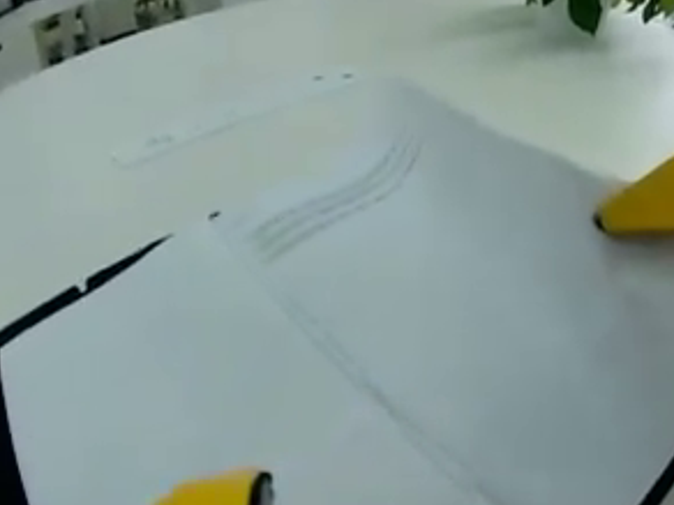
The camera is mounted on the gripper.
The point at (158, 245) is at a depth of 32.2 cm.
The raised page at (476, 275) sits 26.2 cm from the camera.
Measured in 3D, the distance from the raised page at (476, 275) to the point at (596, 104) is 34.5 cm.
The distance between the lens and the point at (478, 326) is 23.6 cm.
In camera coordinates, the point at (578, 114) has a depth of 45.2 cm.
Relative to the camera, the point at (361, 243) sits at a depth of 29.8 cm.
